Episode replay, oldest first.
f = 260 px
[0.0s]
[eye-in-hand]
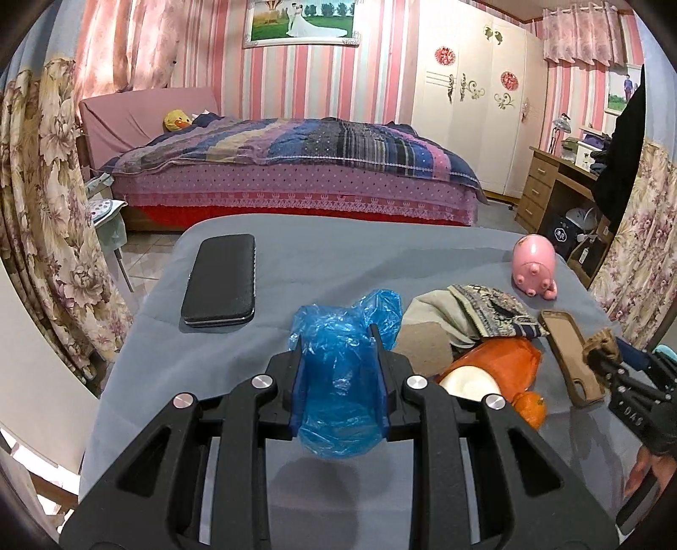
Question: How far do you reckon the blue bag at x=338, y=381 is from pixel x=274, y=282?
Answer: About 8.8 in, straight-line.

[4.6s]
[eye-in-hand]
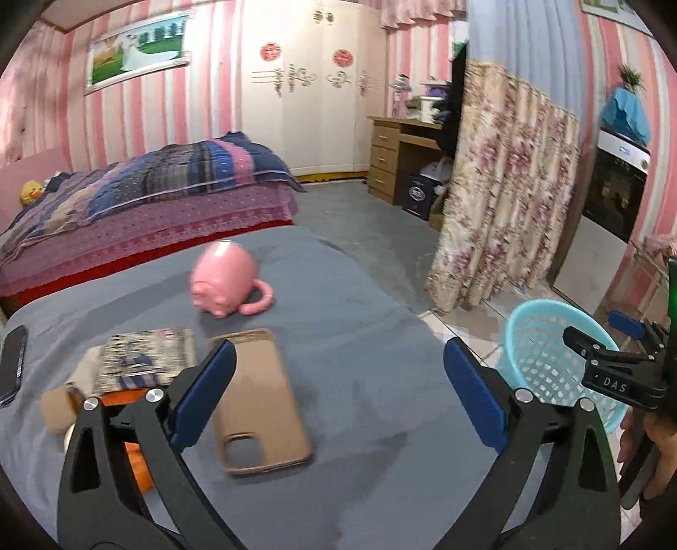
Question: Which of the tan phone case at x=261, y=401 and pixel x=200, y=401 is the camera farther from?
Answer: The tan phone case at x=261, y=401 is deeper.

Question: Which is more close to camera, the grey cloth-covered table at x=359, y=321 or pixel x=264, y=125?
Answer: The grey cloth-covered table at x=359, y=321 is closer to the camera.

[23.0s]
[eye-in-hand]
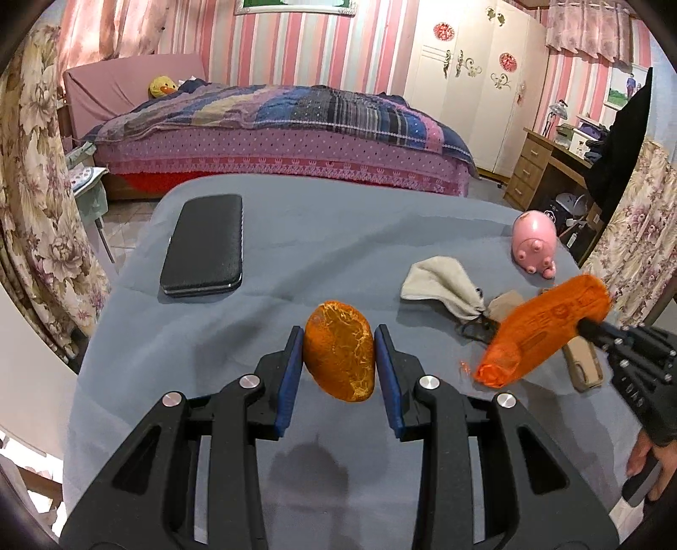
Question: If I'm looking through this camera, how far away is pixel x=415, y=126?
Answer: Approximately 40.0 in.

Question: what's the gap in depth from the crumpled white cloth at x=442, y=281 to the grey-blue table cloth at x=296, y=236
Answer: It's 1.5 in deeper.

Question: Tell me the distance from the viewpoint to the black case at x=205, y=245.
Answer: The black case at x=205, y=245 sits about 9.4 in away.

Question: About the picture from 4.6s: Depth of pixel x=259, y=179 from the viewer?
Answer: 42.1 in.

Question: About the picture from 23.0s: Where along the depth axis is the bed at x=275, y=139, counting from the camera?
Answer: I'd say 39.9 in.

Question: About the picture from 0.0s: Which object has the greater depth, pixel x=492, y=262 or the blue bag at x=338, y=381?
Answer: Pixel x=492, y=262.

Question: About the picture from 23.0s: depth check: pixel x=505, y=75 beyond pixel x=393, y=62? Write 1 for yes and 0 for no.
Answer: 0

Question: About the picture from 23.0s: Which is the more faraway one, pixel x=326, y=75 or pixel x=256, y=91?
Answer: That would be pixel x=326, y=75.

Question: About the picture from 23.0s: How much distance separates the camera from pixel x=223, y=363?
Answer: 6.6 in or so.

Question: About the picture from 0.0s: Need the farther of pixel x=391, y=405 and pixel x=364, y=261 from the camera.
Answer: That's pixel x=364, y=261.

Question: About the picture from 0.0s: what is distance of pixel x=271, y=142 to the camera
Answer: 43.9 in.

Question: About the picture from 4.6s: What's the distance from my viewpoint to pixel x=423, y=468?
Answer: I'd say 6.3 in.

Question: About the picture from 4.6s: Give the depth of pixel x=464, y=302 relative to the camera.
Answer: About 43.1 in from the camera.

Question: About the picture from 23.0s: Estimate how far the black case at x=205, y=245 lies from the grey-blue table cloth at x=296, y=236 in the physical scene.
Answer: My estimate is 3.9 in.

